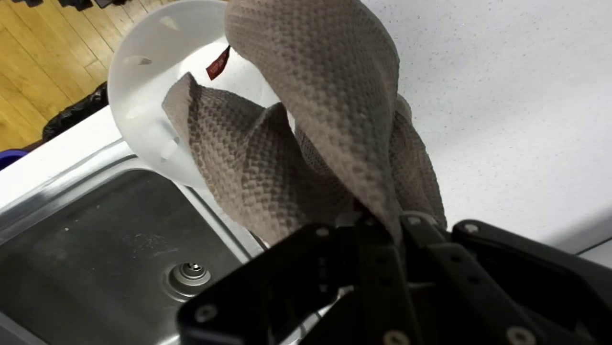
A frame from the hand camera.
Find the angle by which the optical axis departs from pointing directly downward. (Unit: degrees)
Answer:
About 27 degrees.
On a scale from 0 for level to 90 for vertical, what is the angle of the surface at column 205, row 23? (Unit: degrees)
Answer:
About 68 degrees.
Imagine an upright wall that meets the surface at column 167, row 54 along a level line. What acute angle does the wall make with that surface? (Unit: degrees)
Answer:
About 26 degrees.
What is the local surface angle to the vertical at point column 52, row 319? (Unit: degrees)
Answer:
About 0 degrees.
